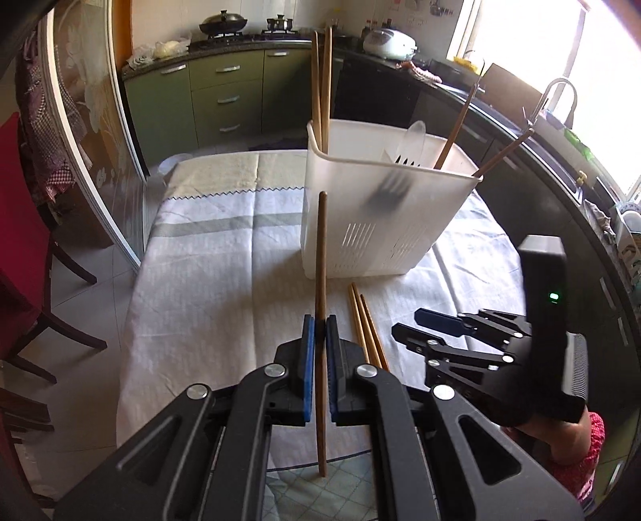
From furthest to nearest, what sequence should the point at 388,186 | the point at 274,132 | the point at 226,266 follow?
the point at 274,132
the point at 226,266
the point at 388,186

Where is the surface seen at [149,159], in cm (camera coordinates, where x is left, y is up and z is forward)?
(113.8, 69.5, 126.9)

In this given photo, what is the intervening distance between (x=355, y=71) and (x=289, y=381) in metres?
1.50

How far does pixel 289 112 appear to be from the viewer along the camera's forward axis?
1.55 meters

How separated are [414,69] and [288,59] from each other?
2.809 ft

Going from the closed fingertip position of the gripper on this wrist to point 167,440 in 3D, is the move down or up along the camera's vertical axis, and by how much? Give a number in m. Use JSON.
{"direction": "down", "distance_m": 0.018}

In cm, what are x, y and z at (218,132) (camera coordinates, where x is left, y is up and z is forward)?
(68.2, 88.7, 141.0)

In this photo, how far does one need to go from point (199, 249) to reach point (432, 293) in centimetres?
29.2

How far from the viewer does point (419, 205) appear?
18.3cm

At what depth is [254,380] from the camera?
0.07 meters

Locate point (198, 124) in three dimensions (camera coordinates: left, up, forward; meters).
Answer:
(0.775, 0.894, 1.281)

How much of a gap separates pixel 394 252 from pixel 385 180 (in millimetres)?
100

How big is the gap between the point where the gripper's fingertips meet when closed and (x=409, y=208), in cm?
12.0

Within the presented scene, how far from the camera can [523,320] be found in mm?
157

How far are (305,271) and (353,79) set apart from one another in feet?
4.47

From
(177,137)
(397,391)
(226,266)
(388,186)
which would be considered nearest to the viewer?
(397,391)

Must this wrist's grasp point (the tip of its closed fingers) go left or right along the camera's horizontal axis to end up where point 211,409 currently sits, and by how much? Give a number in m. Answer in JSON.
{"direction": "left", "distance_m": 0.034}

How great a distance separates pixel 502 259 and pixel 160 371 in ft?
1.67

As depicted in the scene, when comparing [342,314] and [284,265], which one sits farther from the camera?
[284,265]

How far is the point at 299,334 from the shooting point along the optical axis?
9.32 inches

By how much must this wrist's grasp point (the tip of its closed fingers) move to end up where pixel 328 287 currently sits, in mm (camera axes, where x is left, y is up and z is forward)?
(-11, 8, 140)

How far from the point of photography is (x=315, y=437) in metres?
0.18

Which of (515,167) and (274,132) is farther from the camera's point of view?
(274,132)

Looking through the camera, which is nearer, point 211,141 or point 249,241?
point 249,241

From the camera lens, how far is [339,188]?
0.16 meters

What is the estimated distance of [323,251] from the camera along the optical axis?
0.14 meters

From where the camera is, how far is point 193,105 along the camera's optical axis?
3.770ft
